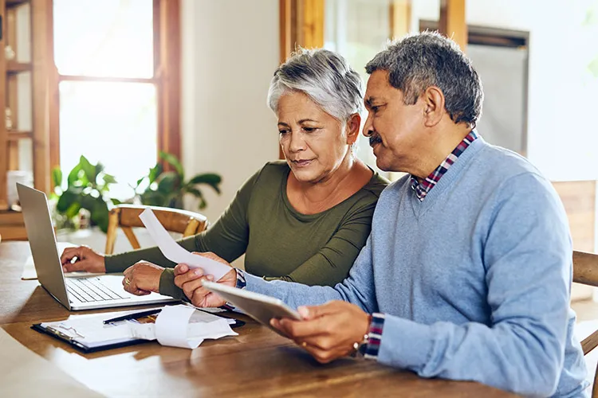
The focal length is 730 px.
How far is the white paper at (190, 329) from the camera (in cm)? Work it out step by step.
Edge pixels: (153, 323), (237, 334)
True span ≈ 16.0 cm
Apparent span = sqrt((237 - 153)^2 + (334 - 323)^2) = 85 px
Distance from the camera = focal length * true span / apparent span = 730 * 16.0 / 85 = 137.4 cm
